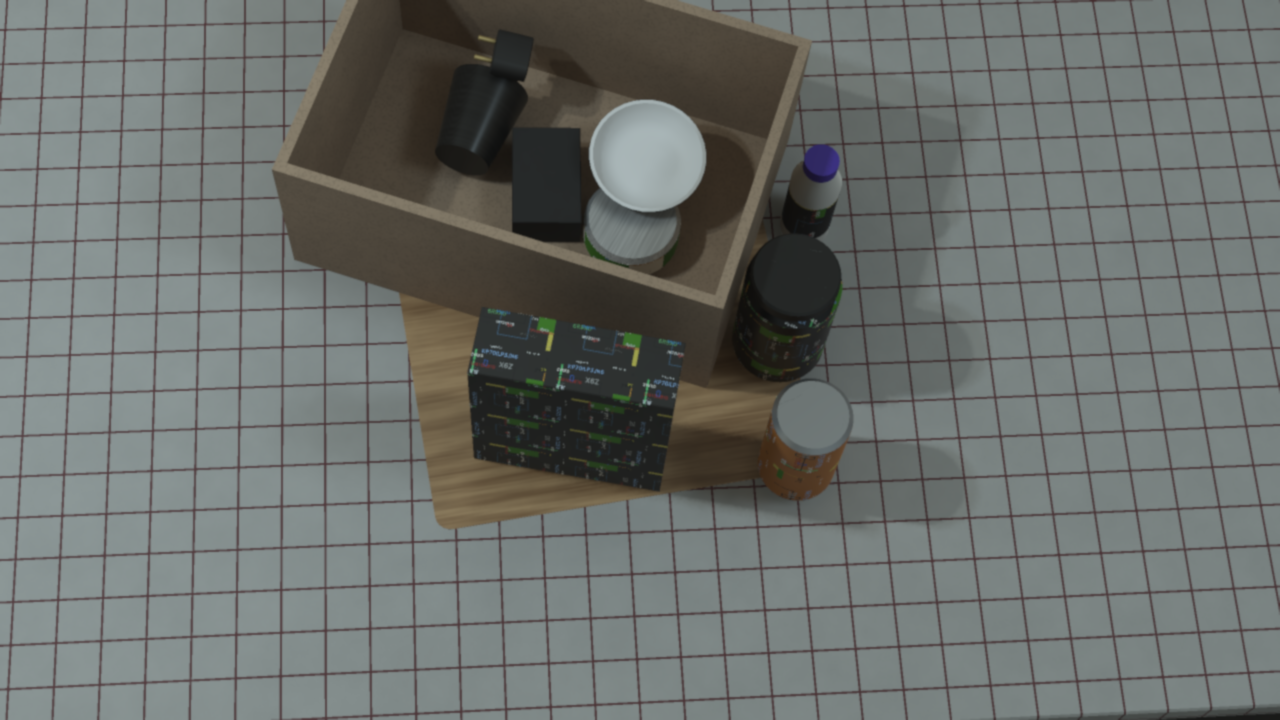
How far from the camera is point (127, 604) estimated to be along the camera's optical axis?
5.550 feet

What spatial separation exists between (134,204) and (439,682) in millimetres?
514

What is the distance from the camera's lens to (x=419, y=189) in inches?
72.67

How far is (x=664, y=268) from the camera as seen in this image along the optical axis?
182.7 centimetres

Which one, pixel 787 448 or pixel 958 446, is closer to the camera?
pixel 787 448

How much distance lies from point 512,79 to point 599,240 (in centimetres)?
16.2

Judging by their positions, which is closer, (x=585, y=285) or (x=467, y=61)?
(x=585, y=285)

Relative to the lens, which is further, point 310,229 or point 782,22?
point 782,22

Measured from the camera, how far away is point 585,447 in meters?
1.68

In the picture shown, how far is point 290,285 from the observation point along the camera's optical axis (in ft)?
5.93

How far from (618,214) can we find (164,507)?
1.513 feet

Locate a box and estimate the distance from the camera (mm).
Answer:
(546, 183), 1808 mm

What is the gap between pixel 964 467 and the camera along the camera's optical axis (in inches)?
69.79

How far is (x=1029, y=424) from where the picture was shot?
1.79 meters

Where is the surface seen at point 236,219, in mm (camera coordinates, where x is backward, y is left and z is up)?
(-1830, 357, 124)

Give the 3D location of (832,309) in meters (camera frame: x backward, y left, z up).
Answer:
(-1.686, -0.157, 0.041)

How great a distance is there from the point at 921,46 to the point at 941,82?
0.04 m

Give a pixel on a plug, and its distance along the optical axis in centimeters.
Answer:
(509,55), 179.8 centimeters

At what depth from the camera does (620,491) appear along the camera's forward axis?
1.75 m
